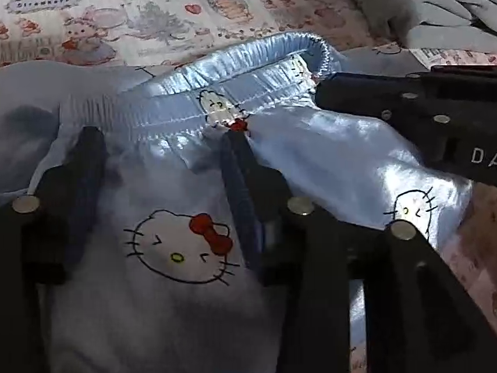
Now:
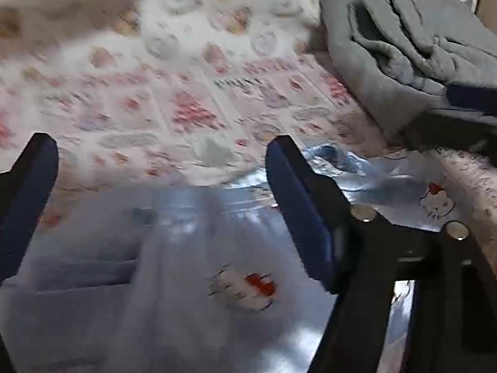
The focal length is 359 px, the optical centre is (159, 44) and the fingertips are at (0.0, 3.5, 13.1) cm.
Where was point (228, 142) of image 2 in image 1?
[174, 8]
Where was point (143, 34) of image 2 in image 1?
out of view
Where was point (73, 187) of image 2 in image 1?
out of view
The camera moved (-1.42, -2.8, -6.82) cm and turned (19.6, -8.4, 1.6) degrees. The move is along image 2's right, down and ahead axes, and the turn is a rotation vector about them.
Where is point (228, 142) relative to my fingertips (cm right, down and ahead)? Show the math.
Same point in image 1: (174, 8)
Lens distortion: too large to triangulate
Depth ≈ 28.1 cm
Right of the camera ≈ 5.6 cm
Down from the camera ≈ 8.0 cm
Offset = (right, down, depth) − fingertips = (5.6, 8.0, 28.1) − (0.0, 3.5, 13.1) = (5.6, 4.5, 15.0) cm
Between the fingers? no
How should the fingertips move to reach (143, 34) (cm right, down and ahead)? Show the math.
Same point in image 1: out of view, so can't triangulate
Depth ≈ 39.2 cm
Right of the camera = (x − centre x) × depth ÷ focal length = (143 − 159) × 39.2 ÷ 359 = -1.7 cm
Down from the camera = (y − centre y) × depth ÷ focal length = (34 − 44) × 39.2 ÷ 359 = -1.1 cm
Offset = (right, down, depth) − fingertips = (-1.7, -1.1, 39.2) − (0.0, 3.5, 13.1) = (-1.7, -4.6, 26.1) cm
Between the fingers? no
